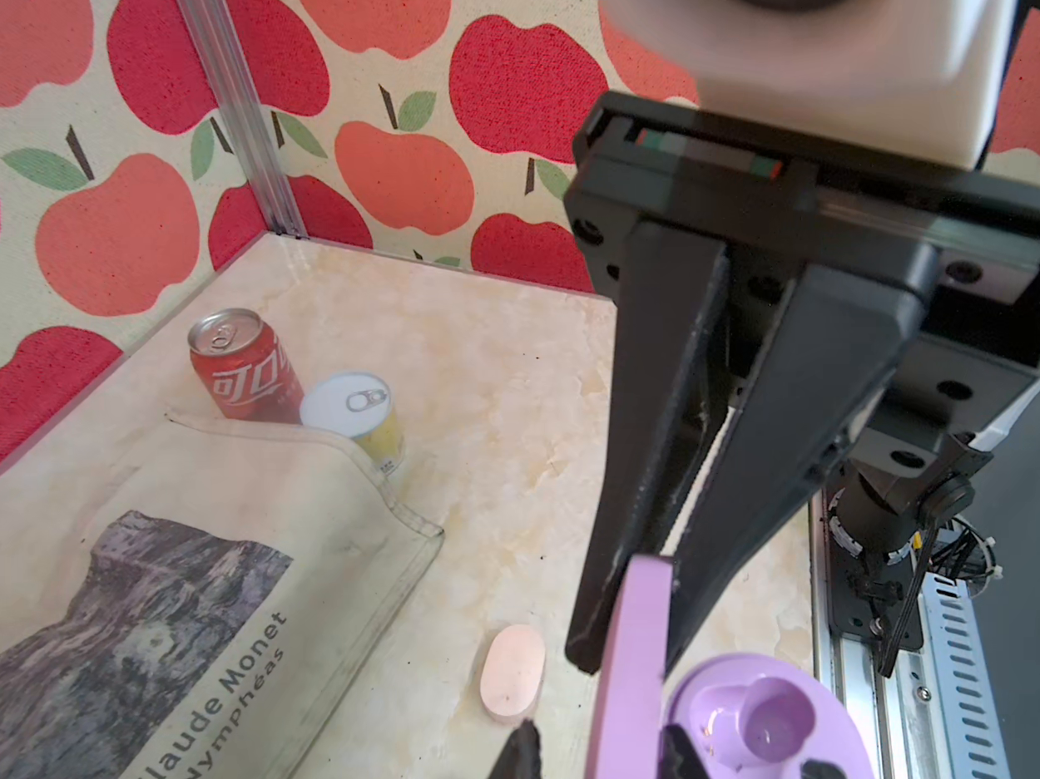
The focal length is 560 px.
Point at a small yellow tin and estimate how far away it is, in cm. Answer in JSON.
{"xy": [363, 428], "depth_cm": 46.5}
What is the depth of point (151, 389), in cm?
56.7
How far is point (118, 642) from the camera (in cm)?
32.4
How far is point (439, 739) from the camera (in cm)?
38.0
